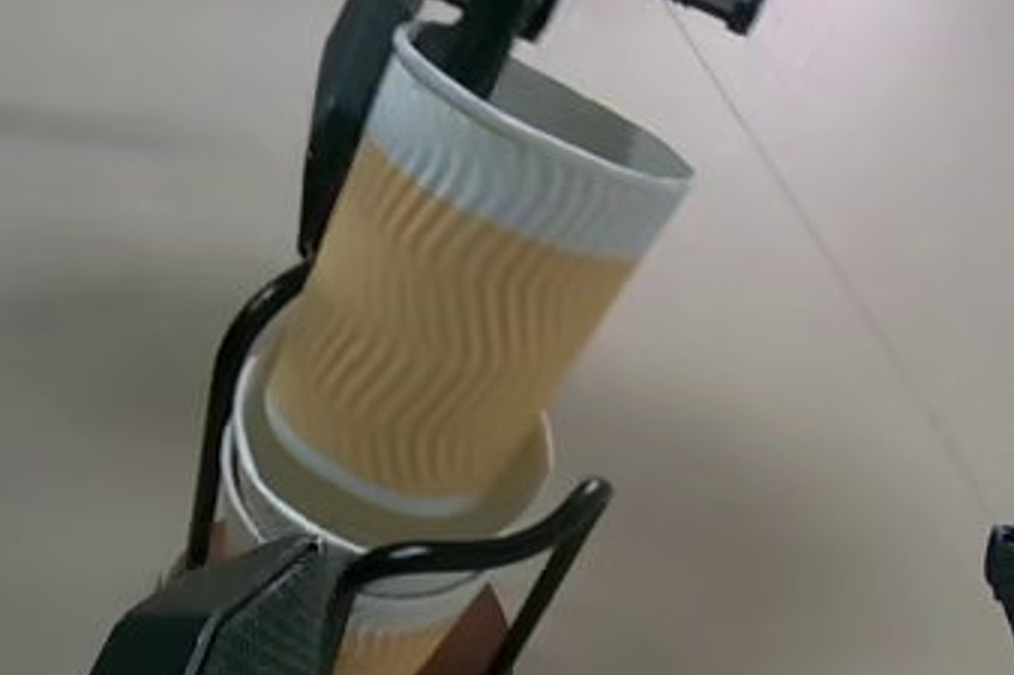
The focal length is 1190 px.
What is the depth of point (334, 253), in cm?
23.5
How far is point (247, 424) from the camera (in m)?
0.263
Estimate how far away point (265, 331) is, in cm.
27.1
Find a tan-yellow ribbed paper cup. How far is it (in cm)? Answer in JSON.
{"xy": [490, 229], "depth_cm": 21.4}
